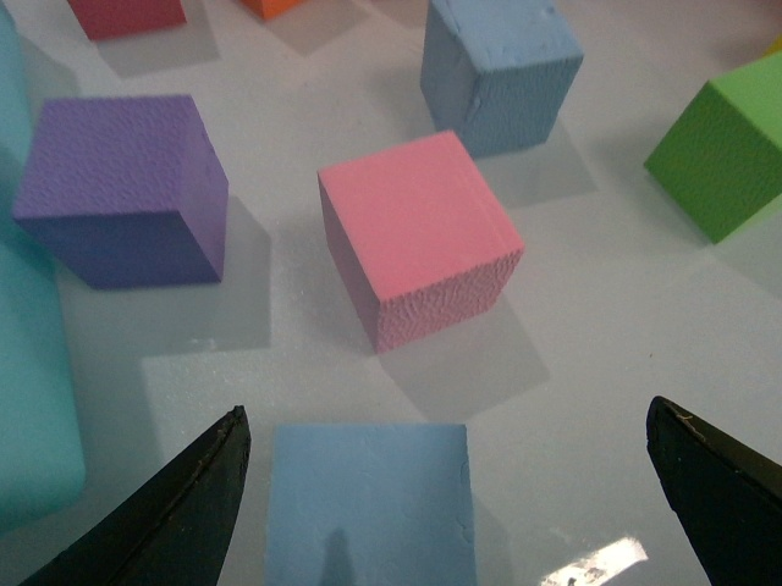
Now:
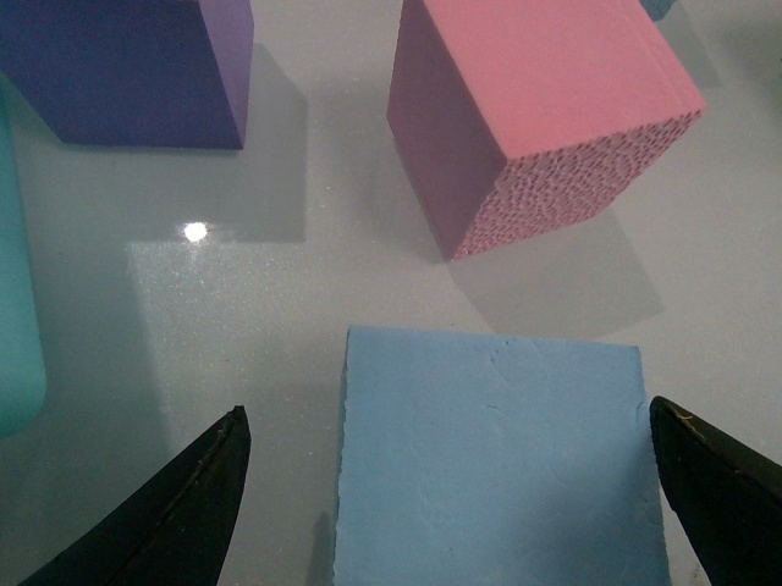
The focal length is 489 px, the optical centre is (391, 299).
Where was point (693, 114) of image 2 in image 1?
[515, 252]
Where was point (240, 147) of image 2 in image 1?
[219, 280]
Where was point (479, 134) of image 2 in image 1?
[366, 281]
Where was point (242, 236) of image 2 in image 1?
[223, 347]
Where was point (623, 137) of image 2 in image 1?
[465, 274]
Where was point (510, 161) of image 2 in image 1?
[382, 302]
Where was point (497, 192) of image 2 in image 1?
[385, 316]
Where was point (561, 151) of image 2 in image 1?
[419, 290]
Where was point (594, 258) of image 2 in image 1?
[494, 341]
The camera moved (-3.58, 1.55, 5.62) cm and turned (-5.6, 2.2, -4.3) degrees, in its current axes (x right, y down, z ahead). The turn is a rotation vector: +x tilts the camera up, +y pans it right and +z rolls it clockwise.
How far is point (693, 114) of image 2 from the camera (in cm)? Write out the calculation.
Match in image 1: (515, 252)
Lens distortion: small
Without the rotation = (515, 252) rotated by (5.6, -2.2, 4.3) degrees = (502, 213)
Disparity in x = 502 - 693 = -191 px
Pixels from centre = 502 - 391 = 111 px
Depth = (focal length * move right - pixels from centre * move ahead) / disparity = (489 * (-3.58) - 111 * 5.62) / (-191) = (-1750.62 - 623.82) / (-191) = -2374.44 / (-191) = 12.4 cm
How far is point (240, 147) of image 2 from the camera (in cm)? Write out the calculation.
Match in image 1: (219, 280)
Lens distortion: small
Without the rotation = (219, 280) rotated by (5.6, -2.2, 4.3) degrees = (200, 217)
Disparity in y = 217 - 147 = 70 px
Pixels from centre = 217 - 299 = -82 px
Depth = (focal length * move down - pixels from centre * move ahead) / disparity = (489 * 1.55 - (-82) * 5.62) / 70 = (757.95 - (-460.84)) / 70 = 1218.79 / 70 = 17.4 cm
